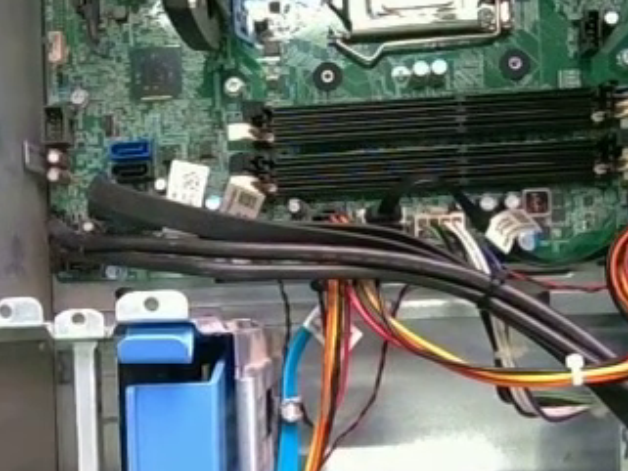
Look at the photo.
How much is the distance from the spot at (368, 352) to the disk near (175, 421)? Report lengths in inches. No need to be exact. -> roughly 7 inches
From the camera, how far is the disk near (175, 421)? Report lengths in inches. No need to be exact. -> Roughly 7 inches.
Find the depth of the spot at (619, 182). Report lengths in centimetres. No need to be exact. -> I'd estimate 32 centimetres.
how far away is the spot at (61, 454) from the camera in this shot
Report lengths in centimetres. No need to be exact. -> The depth is 33 centimetres.
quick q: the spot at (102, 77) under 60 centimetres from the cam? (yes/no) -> yes
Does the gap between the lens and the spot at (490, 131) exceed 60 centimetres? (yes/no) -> no
